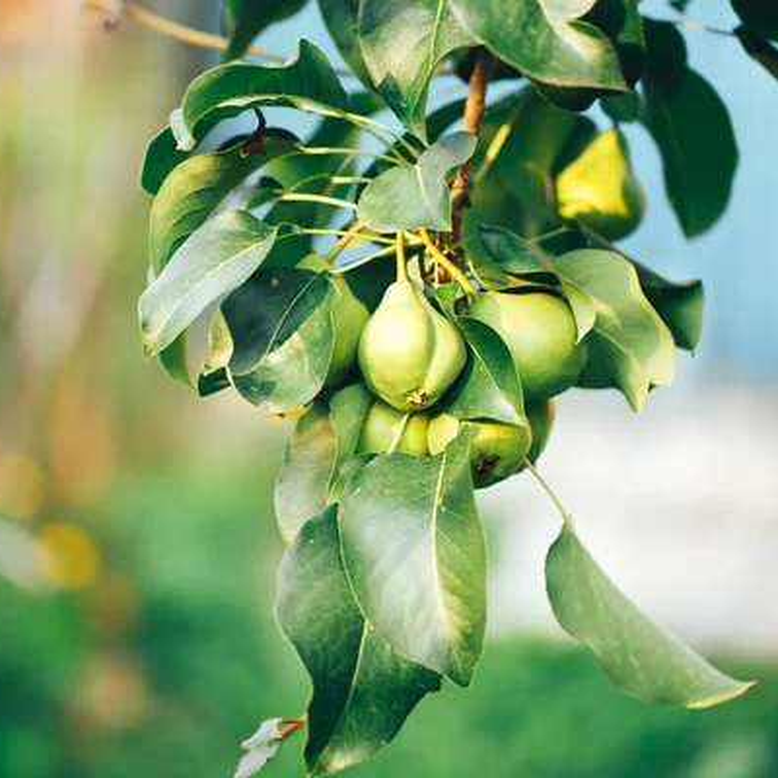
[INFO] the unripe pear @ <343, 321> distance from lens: 0.58 metres
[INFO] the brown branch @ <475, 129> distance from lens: 0.59 metres
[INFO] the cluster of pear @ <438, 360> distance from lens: 0.56 metres
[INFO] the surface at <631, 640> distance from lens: 0.58 metres
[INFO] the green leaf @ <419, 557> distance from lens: 0.53 metres
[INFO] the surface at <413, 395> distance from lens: 0.56 metres
